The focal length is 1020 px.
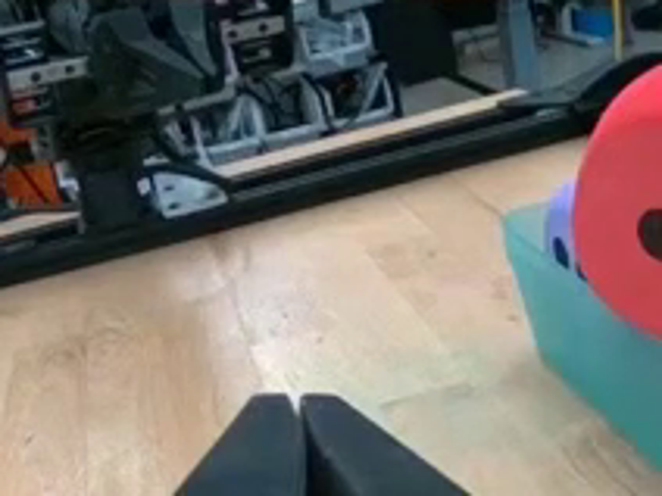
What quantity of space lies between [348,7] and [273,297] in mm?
2227

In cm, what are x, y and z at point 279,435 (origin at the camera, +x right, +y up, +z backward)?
(-0.5, -1.7, -9.3)

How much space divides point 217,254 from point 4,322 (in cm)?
16.2

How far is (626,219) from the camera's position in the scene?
0.35 metres

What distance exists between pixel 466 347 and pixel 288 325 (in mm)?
115

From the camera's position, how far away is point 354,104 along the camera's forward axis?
2.96 meters

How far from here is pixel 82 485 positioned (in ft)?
1.53

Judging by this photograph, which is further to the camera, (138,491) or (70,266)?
(70,266)

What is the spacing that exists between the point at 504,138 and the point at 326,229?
18.5cm

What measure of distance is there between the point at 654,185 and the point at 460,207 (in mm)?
396

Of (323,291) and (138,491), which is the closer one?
(138,491)

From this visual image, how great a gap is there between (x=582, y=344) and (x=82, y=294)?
0.40 metres

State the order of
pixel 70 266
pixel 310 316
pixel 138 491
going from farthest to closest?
pixel 70 266, pixel 310 316, pixel 138 491

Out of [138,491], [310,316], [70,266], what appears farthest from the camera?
[70,266]

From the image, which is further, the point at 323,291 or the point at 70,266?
the point at 70,266

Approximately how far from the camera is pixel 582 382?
0.45 meters

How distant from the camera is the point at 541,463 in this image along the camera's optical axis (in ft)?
1.38

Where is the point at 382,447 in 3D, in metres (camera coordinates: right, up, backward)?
(0.004, -0.018, -0.091)

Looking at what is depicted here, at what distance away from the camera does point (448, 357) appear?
52.0 centimetres

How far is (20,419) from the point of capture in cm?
54.2

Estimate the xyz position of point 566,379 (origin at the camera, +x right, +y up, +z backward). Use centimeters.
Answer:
(10.5, -6.0, -47.7)

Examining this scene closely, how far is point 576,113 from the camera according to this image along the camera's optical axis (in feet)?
2.81

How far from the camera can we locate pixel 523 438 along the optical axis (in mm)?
440
